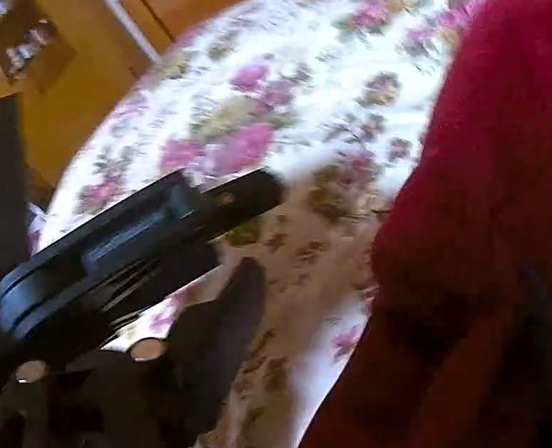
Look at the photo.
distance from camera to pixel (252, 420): 20.7 cm
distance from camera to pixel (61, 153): 203.1 cm
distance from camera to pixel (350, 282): 22.2 cm
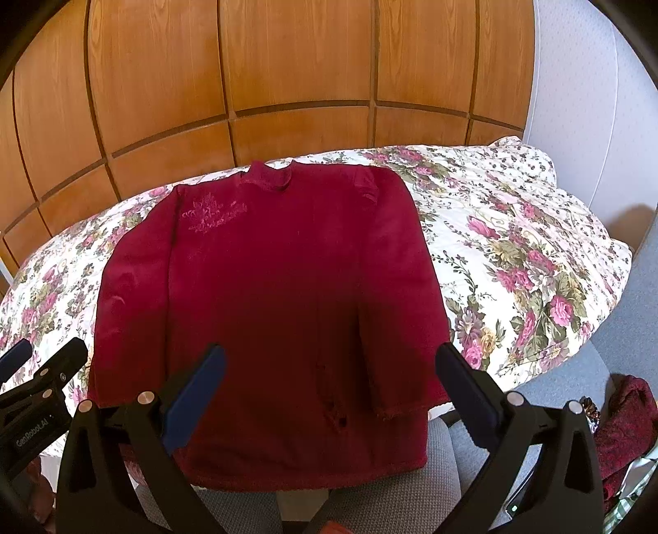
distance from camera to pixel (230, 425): 17.2 cm
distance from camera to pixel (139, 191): 55.2 cm
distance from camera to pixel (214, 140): 53.9 cm
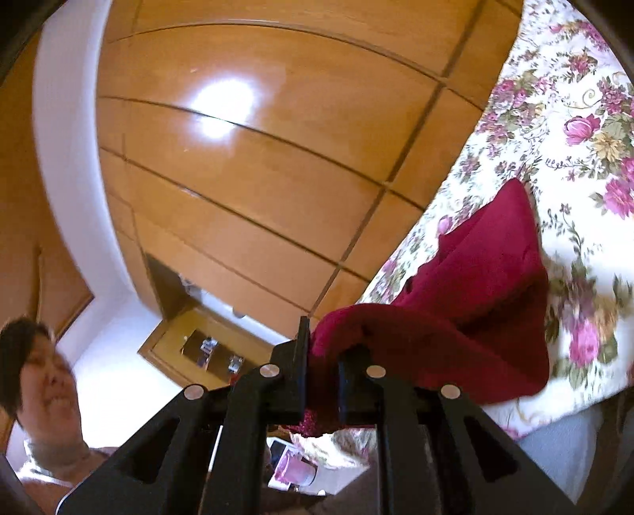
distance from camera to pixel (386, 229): 79.2 cm
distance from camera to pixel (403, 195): 69.1 cm
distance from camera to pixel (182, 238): 119.4 cm
